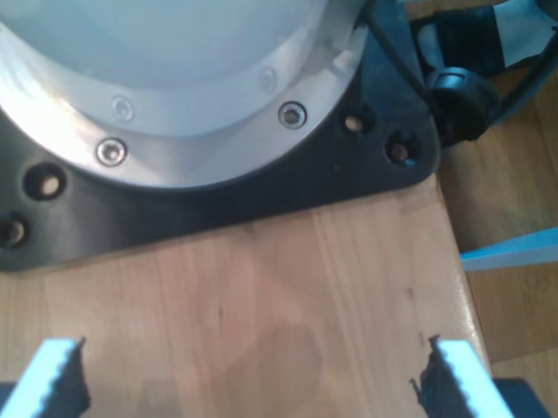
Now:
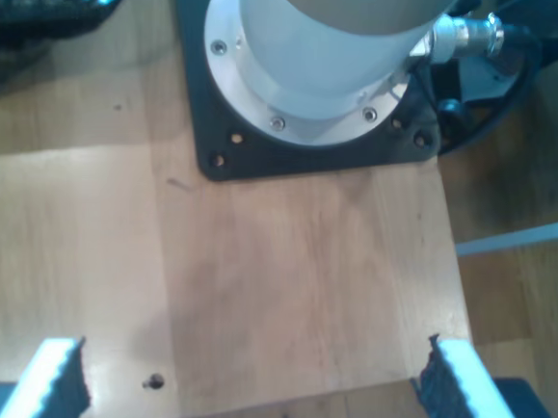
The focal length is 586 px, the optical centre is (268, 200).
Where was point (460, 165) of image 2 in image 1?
[494, 135]
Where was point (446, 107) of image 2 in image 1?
[443, 82]
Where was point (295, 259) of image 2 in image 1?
[177, 404]
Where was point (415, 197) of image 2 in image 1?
[400, 258]
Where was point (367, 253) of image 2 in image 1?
[316, 375]
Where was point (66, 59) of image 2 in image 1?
out of view
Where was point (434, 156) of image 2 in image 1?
[429, 175]
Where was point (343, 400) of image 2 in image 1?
out of view
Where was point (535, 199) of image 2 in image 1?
out of view
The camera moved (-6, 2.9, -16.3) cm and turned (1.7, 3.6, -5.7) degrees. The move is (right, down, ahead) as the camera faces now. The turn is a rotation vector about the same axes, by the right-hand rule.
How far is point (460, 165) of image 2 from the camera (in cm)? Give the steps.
Match in image 1: (494, 135)
Lens distortion: small
With the camera's turn undone = (494, 135) rotated by (-1.7, -3.6, 5.7) degrees = (457, 174)
Shift in y = 174 - 165 = 9 px, too small to triangulate
Estimated depth: about 126.6 cm
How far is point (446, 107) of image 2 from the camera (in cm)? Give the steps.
Match in image 1: (443, 82)
Lens distortion: small
With the camera's turn undone = (443, 82) rotated by (-1.7, -3.6, 5.7) degrees = (413, 118)
Shift in x = 413 - 446 = -33 px
Pixels from centre = 413 - 268 = 145 px
Depth = (focal length * move right - pixels from centre * move ahead) / shift = (586 * (-6) - 145 * (-16.3)) / (-33) = (-3516 - (-2363.5)) / (-33) = -1152.5 / (-33) = 34.9 cm
